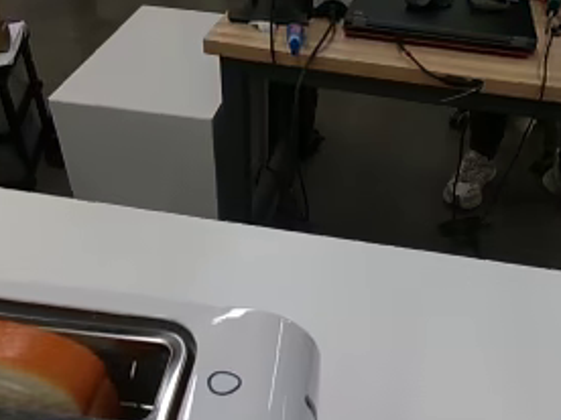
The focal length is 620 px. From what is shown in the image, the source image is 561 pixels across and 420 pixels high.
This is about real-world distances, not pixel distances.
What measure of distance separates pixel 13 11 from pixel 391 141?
2112 millimetres

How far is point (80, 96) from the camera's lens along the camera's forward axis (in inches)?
57.24

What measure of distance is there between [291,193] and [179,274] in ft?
5.023

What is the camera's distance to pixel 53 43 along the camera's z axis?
2937 mm

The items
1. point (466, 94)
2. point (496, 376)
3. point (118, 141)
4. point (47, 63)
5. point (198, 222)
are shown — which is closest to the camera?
point (496, 376)

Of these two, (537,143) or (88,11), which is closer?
(537,143)

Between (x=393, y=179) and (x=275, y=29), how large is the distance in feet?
3.537

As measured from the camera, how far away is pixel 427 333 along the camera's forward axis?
1.852 feet

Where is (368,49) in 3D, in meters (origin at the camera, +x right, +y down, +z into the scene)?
(0.170, -0.310, 1.187)

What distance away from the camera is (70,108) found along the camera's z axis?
1.453 metres

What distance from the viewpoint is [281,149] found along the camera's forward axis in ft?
6.605

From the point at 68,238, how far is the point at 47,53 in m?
2.477

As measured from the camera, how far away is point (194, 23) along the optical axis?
1.755 meters

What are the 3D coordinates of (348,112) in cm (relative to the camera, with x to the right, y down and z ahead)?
(28.0, -40.3, 253.0)

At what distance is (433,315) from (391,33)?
0.767 metres

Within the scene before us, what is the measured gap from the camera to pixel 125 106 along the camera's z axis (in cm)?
141.7

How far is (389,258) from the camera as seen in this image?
2.089ft

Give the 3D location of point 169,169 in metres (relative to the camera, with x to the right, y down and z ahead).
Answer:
(-0.266, -0.098, 1.489)

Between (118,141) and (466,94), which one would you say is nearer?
(466,94)

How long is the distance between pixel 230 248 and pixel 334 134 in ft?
5.955

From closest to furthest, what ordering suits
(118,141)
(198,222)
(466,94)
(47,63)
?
(198,222) < (466,94) < (118,141) < (47,63)

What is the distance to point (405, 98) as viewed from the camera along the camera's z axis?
117.8 cm

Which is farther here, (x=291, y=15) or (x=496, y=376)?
(x=291, y=15)
